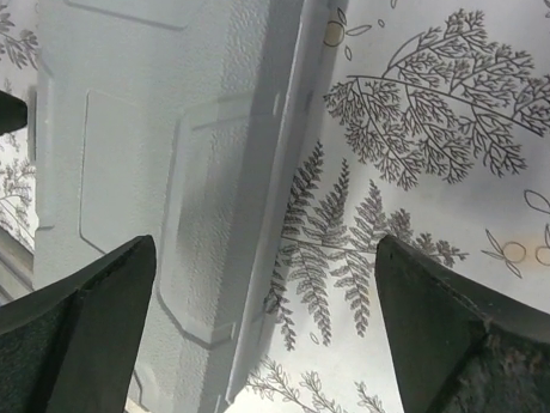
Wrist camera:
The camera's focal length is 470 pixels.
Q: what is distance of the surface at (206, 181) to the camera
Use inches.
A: Depth: 6.0 in.
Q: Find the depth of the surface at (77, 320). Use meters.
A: Roughly 0.090 m.
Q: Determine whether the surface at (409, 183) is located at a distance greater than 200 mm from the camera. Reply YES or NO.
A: NO.
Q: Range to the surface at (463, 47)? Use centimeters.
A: Depth: 14.3 cm.
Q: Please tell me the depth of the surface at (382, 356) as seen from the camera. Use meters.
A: 0.182 m from the camera.
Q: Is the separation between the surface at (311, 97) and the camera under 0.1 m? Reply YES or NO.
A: NO.
